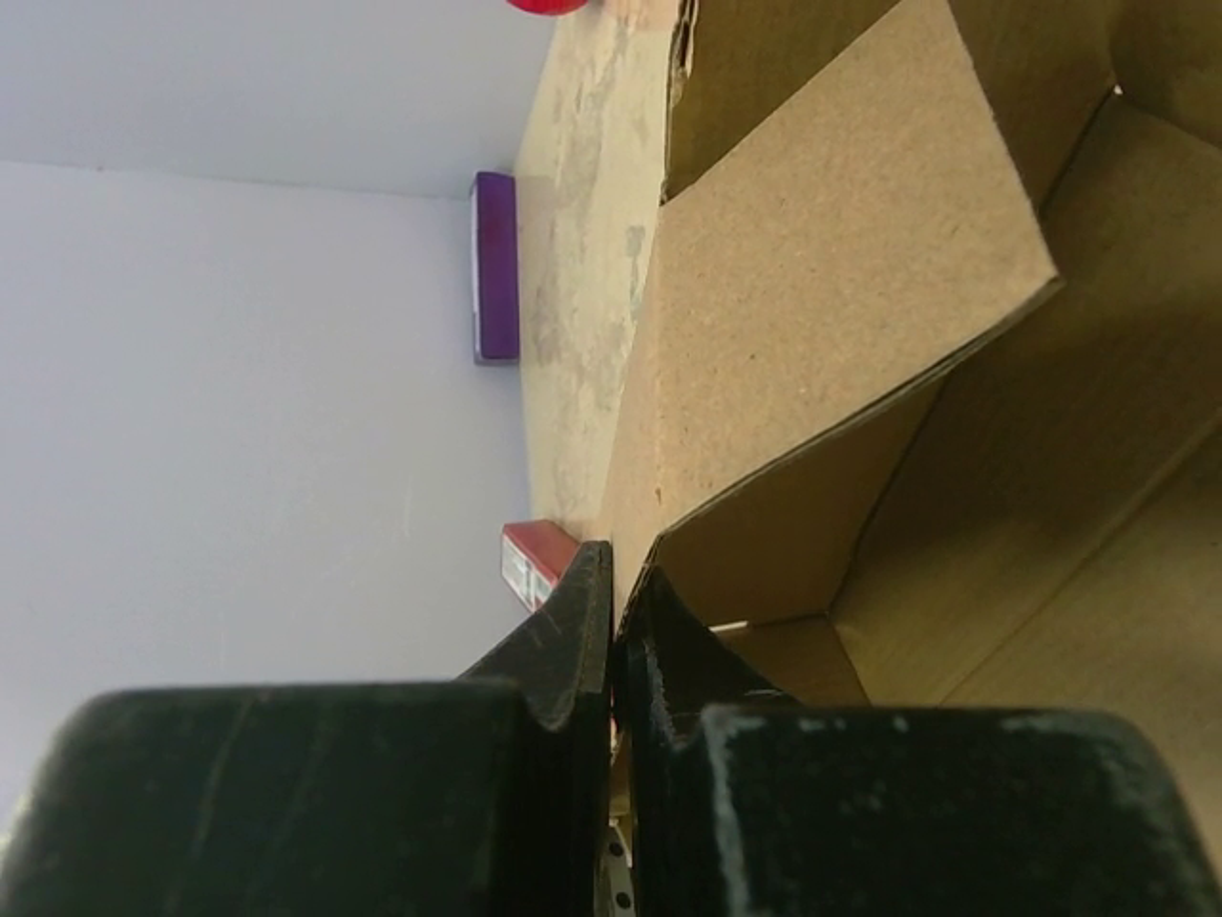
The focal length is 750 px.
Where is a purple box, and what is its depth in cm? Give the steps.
Pixel: (493, 191)
Edge pixels: (493, 172), (497, 361)
Span in pixels = sqrt((497 - 493)^2 + (361 - 172)^2) = 189 px
Actual span ≈ 18.9 cm
Distance = focal length * actual span / span in pixels = 750 * 18.9 / 189 = 75.0 cm
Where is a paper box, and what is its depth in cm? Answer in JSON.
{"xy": [919, 440], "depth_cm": 20.5}
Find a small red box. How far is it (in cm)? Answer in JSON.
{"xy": [537, 549], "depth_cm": 56.1}
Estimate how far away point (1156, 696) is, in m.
0.14
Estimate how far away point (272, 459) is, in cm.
71.1
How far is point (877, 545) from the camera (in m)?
0.22
